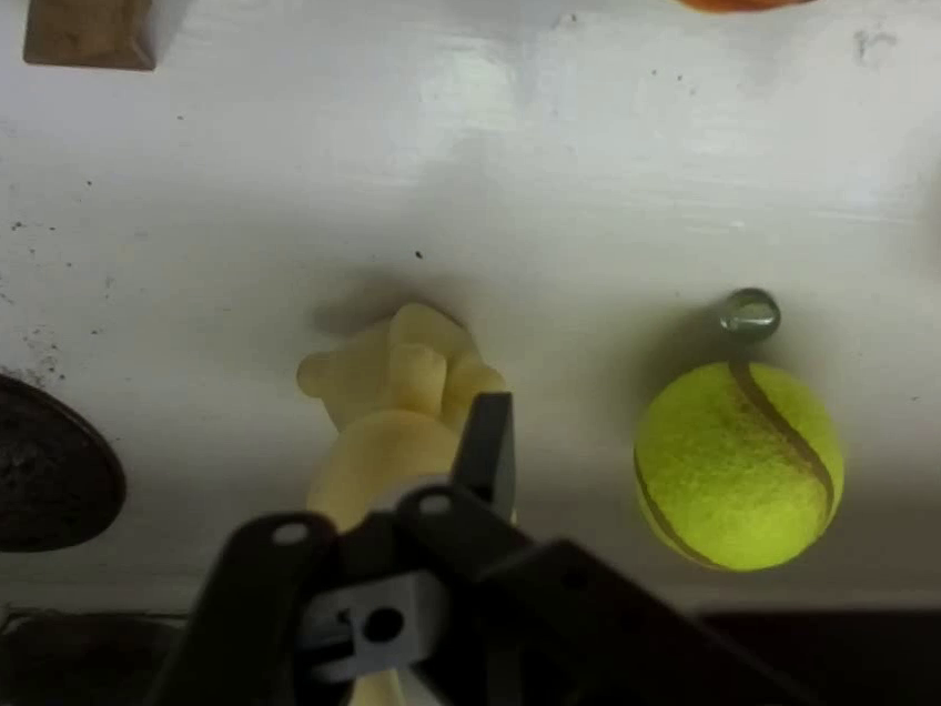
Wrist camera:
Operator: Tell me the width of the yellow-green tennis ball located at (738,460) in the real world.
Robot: My estimate is 6.1 centimetres.
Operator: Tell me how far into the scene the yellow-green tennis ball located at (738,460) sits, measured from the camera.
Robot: Maybe 22.6 centimetres.
